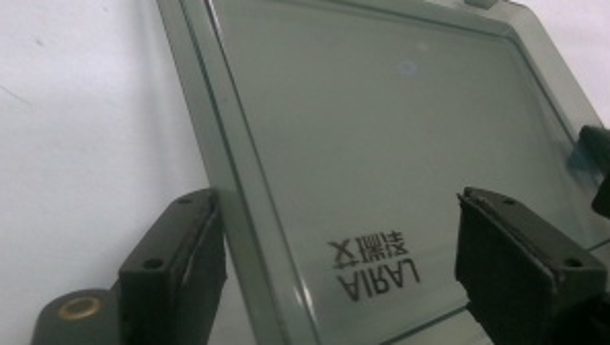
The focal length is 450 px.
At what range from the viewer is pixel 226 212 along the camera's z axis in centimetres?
9.8

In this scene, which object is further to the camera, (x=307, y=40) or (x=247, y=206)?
(x=307, y=40)

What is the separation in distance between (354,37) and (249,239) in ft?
0.292

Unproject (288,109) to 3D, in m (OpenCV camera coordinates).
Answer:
(-0.004, -0.017, 0.120)

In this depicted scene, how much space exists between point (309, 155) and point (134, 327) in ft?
0.226

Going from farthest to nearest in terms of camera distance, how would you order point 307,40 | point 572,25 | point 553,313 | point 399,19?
1. point 572,25
2. point 399,19
3. point 307,40
4. point 553,313

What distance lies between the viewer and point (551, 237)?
72 mm

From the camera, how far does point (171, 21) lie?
0.111 metres

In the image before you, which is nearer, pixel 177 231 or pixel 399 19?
pixel 177 231

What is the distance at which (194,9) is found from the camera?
11.0cm

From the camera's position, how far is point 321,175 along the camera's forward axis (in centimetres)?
12.0

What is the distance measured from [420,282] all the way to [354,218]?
31mm

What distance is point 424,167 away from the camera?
0.157 m

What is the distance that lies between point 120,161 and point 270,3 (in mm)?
65

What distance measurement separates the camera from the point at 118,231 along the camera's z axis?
0.095 m

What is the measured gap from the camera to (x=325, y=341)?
0.334ft

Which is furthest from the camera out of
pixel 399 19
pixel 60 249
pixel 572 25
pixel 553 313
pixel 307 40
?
pixel 572 25

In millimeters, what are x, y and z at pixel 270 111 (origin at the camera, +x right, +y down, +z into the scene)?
(-9, -15, 115)

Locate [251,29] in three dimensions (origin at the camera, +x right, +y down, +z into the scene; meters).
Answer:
(-0.014, -0.038, 0.121)

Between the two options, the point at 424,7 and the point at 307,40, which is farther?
the point at 424,7

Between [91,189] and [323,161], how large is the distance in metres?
0.058

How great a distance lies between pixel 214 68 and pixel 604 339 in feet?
0.302

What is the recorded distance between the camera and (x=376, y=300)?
11.7 cm
